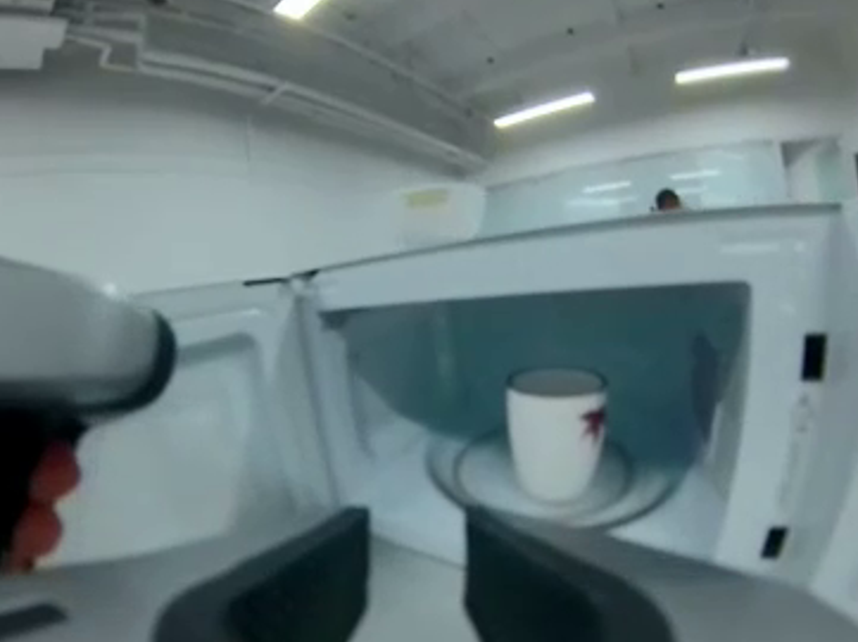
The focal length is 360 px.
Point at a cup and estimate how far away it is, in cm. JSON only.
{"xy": [554, 407], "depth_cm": 23.5}
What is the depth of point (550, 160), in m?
4.888
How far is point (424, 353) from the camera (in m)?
0.435
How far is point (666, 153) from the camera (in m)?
3.856
